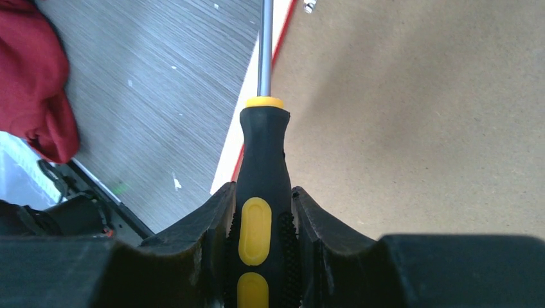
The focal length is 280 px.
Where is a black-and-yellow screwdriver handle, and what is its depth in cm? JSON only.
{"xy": [259, 269], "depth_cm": 9.5}
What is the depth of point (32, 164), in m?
0.47
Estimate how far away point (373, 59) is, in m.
0.18
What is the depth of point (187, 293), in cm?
6.2
